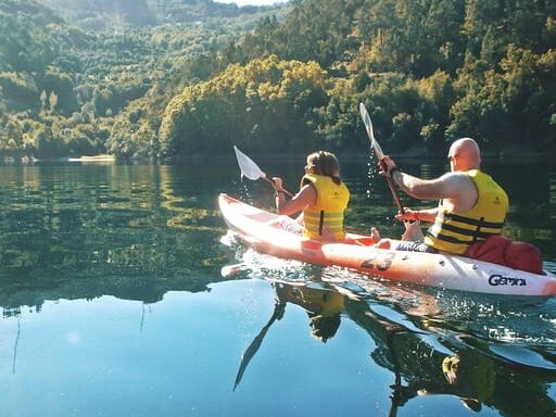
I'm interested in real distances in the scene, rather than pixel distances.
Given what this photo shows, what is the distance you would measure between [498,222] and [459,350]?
2.76 m

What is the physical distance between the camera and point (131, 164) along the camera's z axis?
73.8 meters

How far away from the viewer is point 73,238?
13949mm

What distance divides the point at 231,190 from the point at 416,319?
66.8ft

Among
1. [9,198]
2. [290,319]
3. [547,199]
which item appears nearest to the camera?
[290,319]

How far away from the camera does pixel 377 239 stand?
10.7 m

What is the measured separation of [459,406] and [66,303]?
15.9 ft

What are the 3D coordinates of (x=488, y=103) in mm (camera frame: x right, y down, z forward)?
(18237, -9092, 65650)

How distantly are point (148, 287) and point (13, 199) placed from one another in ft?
53.1

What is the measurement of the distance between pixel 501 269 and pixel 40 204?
1619 centimetres

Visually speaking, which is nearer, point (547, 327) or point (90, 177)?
point (547, 327)

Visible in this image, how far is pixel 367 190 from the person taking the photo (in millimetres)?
25396

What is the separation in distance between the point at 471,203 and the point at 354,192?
16.3 meters

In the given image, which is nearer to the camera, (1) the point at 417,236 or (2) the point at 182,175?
(1) the point at 417,236

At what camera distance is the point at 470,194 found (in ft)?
26.8

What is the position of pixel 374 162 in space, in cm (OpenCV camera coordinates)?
(668, -320, 5280)

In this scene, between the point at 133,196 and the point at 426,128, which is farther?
the point at 426,128

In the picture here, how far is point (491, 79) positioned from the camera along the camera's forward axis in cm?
7090

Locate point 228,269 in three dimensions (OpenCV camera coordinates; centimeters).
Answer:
(-66, 82, 1026)

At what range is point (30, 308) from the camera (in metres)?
8.09

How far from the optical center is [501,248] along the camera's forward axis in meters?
8.38

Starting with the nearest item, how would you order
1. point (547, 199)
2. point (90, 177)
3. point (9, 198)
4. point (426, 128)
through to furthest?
point (547, 199) < point (9, 198) < point (90, 177) < point (426, 128)

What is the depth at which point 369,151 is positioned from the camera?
229 feet
